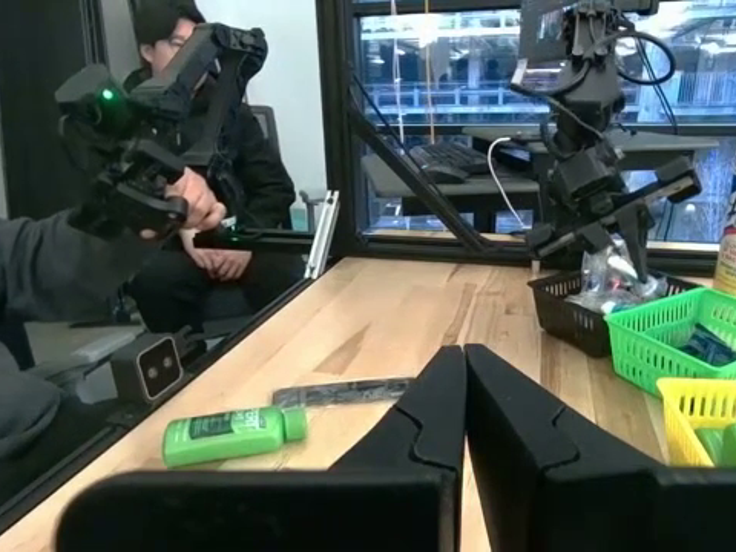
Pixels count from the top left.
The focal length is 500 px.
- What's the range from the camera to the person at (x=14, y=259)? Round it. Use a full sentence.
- In this image, the depth of the person at (x=14, y=259) is roughly 22 in.
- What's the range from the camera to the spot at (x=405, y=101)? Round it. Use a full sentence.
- In this image, the depth of the spot at (x=405, y=101) is roughly 137 in.
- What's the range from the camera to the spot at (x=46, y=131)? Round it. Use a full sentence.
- In this image, the depth of the spot at (x=46, y=131) is roughly 70 in.
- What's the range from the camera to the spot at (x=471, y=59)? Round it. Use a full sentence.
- In this image, the depth of the spot at (x=471, y=59) is roughly 129 in.
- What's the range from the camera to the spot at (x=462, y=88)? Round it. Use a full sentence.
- In this image, the depth of the spot at (x=462, y=88) is roughly 131 in.
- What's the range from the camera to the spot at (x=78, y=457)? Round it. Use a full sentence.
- In this image, the depth of the spot at (x=78, y=457) is roughly 16 in.
